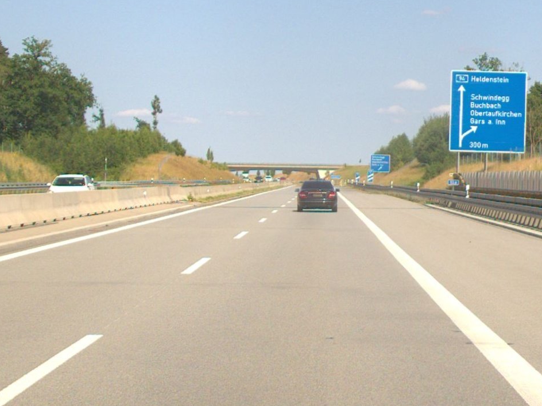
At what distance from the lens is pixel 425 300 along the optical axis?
2364 cm

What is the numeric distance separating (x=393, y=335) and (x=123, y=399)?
5739 millimetres

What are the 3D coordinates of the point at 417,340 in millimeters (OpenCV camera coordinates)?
(1350, 1258, 18125)

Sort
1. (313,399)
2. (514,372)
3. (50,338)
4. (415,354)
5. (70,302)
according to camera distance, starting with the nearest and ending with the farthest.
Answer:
(313,399) < (514,372) < (415,354) < (50,338) < (70,302)

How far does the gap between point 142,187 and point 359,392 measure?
2509 inches

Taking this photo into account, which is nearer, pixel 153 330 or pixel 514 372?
pixel 514 372

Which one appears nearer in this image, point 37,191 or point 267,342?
point 267,342

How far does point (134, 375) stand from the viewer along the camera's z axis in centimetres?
1473

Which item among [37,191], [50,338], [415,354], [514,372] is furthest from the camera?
[37,191]

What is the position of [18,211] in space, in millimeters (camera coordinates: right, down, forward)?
(-6026, 197, 47202)

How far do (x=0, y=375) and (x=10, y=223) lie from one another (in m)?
30.9

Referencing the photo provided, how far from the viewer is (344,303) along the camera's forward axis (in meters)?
23.1

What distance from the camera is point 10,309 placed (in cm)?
2148

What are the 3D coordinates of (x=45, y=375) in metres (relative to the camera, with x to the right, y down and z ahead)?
(-1.66, 1.27, 14.60)

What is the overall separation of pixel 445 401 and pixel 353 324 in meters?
6.62

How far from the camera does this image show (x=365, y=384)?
1422 cm

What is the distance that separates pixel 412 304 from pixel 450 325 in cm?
327

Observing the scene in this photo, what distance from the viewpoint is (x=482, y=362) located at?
15.9 metres

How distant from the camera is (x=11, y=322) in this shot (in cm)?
1933

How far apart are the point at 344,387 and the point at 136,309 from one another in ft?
26.3

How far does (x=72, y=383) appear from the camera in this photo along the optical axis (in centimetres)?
1411

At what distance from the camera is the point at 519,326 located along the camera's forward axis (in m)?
19.7

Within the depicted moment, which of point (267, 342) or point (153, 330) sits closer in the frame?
point (267, 342)
